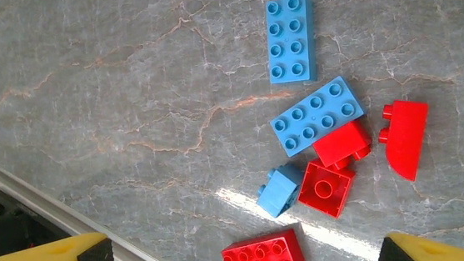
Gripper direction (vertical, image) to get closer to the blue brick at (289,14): up.
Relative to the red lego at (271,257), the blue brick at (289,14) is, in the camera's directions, 0.012 meters to the right, 0.187 meters up and 0.015 meters back.
